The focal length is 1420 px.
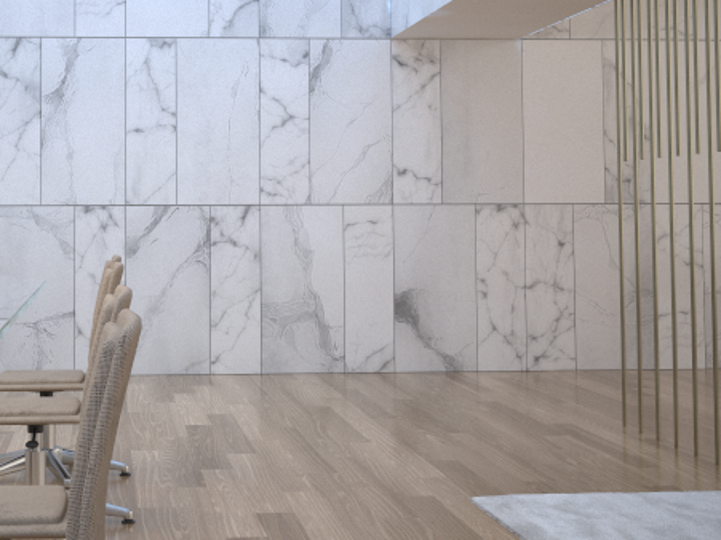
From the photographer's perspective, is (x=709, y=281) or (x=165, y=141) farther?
(x=709, y=281)

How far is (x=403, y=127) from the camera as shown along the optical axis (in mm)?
10707

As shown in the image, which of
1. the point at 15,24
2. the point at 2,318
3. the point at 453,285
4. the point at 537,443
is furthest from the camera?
the point at 453,285

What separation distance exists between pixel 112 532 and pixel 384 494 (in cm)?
131

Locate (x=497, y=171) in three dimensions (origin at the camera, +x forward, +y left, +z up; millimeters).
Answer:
(10848, -1029, 747)

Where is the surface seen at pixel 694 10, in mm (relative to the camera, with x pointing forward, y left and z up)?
(7033, -1619, 1269)

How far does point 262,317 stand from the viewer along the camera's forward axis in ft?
34.7

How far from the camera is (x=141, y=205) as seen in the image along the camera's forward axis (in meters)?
10.4

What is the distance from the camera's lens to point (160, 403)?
8913 mm

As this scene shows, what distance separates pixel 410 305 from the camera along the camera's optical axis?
35.3 feet

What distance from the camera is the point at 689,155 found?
7159 millimetres

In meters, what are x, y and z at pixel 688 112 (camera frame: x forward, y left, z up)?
(7.15, -1.60, 0.78)

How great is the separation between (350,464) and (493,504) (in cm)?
108

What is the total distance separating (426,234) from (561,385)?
1.55 meters

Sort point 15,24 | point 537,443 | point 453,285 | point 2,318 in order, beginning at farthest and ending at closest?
point 453,285 > point 15,24 > point 537,443 > point 2,318

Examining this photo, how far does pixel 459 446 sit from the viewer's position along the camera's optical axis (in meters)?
7.41

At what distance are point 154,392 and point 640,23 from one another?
157 inches

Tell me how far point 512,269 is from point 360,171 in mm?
1361

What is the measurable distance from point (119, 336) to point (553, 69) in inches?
344

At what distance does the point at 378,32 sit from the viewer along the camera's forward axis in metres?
10.6

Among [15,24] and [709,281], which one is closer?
[15,24]

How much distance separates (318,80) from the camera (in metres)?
10.6

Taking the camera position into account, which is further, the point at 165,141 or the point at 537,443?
the point at 165,141
